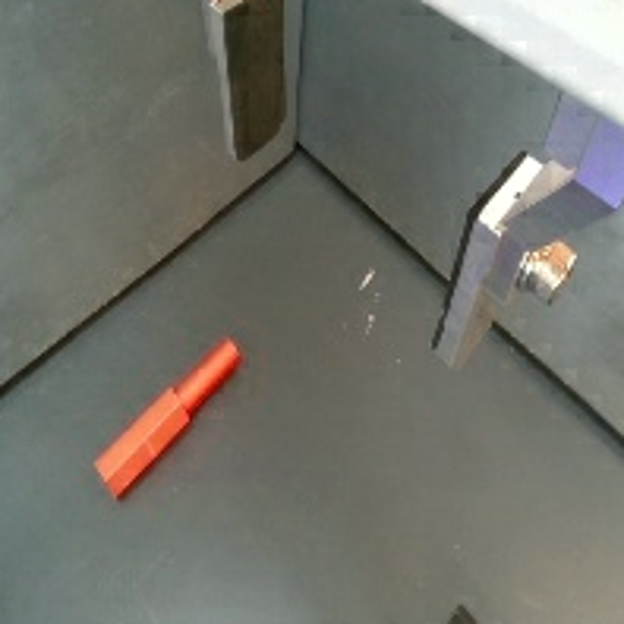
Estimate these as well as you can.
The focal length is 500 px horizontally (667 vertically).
Depth of the surface at (490,392) from the viewer? Report lengths in m. Format: JSON -> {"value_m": 0.331}
The surface at (392,386) — depth? Report lengths in m. Format: JSON -> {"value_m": 0.334}
Between the surface at (483,584) and the surface at (288,304), which is at greater depth? Format: JSON -> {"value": "surface at (288,304)"}
Between the surface at (307,537) and the surface at (247,395), which is further from where the shot was taken? Format: JSON -> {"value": "surface at (247,395)"}
Between the surface at (307,537) and the surface at (490,392), how far is it? Report lengths in m. Format: JSON -> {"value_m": 0.143}
Depth of the surface at (162,294) from the viewer? Report lengths in m. Format: JSON -> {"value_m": 0.370}
